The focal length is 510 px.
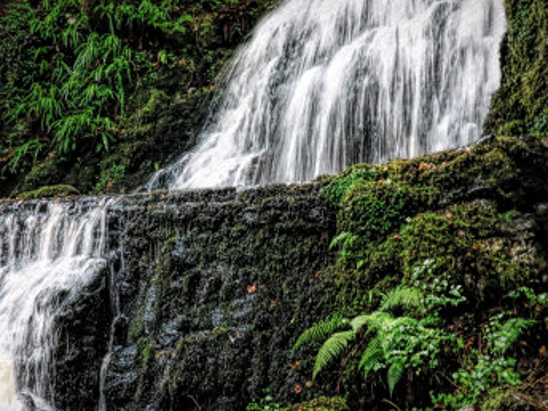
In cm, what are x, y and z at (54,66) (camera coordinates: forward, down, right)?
(1240, -353, -556)

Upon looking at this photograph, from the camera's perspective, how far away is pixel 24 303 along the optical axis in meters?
6.15

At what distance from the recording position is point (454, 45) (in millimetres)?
8455

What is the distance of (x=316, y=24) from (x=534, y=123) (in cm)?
602

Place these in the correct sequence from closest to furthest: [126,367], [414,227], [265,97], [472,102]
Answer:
[414,227], [126,367], [472,102], [265,97]

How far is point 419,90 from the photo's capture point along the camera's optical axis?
8353 mm

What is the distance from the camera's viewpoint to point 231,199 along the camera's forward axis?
5.50 m

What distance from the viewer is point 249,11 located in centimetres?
1217

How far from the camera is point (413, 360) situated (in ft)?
12.1

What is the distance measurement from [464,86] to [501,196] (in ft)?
13.2

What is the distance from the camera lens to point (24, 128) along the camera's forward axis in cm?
1176

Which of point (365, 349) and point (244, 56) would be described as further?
point (244, 56)

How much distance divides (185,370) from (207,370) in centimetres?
25

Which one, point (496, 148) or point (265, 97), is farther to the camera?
point (265, 97)

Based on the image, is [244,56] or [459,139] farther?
[244,56]

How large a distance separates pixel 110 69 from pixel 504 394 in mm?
10730

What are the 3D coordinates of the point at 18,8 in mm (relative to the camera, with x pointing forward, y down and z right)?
(13018, -5278, -6863)

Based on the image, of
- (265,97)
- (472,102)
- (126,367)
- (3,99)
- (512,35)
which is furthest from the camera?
(3,99)

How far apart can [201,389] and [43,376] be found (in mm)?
2029

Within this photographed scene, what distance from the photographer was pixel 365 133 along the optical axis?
8426 millimetres

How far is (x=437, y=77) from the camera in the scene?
832cm

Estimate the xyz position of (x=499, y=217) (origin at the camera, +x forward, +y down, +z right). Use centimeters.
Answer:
(435, 10, 180)

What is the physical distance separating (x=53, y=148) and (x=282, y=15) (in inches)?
242
